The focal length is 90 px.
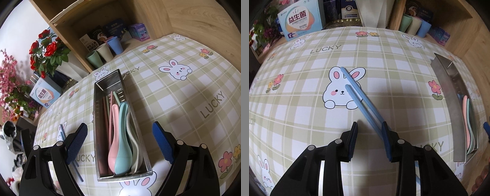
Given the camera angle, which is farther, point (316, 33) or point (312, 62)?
point (316, 33)

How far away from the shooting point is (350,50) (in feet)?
0.680

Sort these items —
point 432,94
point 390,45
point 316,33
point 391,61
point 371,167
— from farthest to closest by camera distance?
point 316,33 > point 390,45 > point 391,61 > point 432,94 > point 371,167

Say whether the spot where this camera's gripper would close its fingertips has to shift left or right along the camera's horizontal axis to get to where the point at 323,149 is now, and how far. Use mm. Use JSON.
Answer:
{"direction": "left", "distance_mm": 41}

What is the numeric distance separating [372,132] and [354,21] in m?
0.586

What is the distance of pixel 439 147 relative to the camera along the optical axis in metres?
0.121

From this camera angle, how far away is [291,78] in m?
0.161

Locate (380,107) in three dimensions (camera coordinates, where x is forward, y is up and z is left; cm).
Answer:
(14.7, -1.2, -1.8)

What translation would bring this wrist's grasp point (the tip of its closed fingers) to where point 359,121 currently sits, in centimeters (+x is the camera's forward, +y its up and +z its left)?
(0.5, 0.3, 1.4)

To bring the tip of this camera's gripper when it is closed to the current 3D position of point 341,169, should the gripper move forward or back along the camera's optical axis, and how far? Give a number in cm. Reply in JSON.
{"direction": "back", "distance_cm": 2.9}

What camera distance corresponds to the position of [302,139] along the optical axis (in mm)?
112

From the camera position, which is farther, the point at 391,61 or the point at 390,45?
the point at 390,45

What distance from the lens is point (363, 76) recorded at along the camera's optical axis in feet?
0.567

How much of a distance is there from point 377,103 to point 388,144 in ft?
0.276

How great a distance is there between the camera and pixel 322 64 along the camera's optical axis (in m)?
0.182

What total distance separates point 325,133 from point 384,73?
155 millimetres

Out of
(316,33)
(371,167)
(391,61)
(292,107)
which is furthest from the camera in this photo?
(316,33)

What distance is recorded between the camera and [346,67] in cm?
17.9

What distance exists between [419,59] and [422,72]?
5.2cm

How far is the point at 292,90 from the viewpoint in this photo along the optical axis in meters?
0.148

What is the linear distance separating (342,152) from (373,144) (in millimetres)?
66

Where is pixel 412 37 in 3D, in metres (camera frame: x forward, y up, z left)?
(0.295, 0.266, -0.186)

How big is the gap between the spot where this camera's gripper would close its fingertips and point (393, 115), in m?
0.043

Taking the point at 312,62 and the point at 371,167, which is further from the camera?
the point at 312,62

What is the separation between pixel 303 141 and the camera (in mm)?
111

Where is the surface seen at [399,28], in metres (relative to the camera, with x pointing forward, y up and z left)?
(0.319, 0.333, -0.144)

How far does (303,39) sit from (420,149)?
0.476 meters
